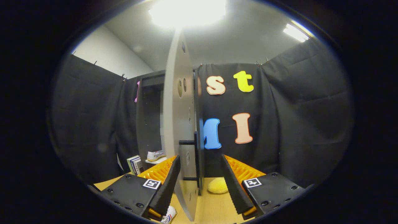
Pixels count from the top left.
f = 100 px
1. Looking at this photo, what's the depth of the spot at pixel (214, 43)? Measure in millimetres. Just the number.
1479
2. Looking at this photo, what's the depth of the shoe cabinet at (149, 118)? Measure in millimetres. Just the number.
646
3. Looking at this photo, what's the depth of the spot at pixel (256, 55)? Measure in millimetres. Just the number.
1633
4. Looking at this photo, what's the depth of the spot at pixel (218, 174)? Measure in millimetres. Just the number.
793
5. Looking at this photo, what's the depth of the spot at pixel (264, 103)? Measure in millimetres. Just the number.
806
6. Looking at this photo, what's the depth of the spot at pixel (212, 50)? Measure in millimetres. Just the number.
1707
